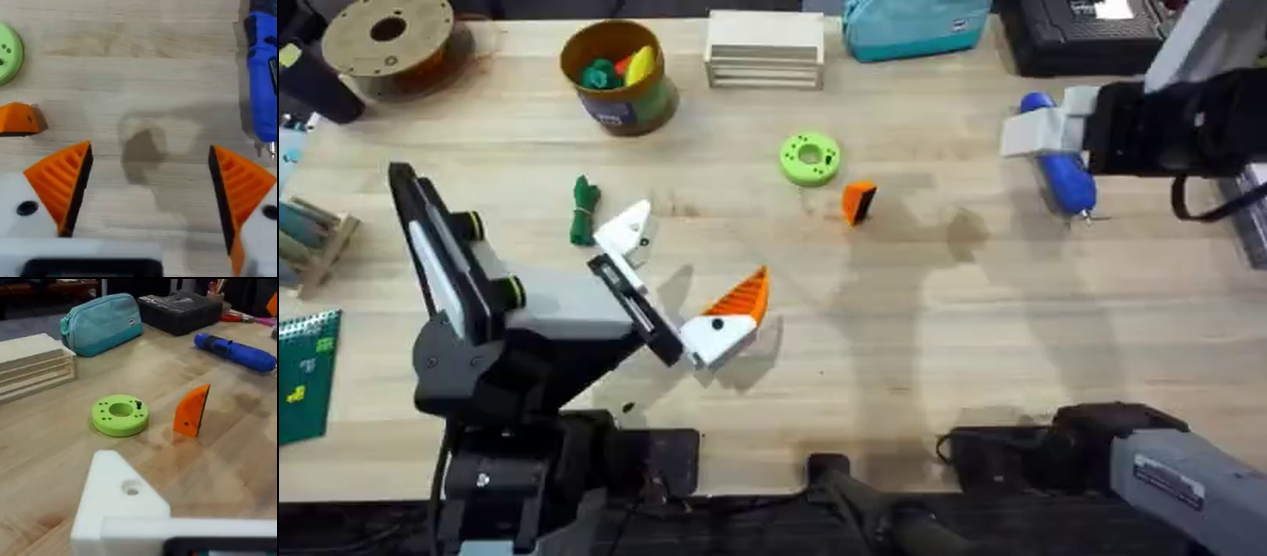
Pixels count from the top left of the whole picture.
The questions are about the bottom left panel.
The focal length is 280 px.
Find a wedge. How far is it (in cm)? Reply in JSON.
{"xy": [192, 411], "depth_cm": 41.0}
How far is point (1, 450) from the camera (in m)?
0.368
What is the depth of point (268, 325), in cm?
93.7
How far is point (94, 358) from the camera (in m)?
0.604
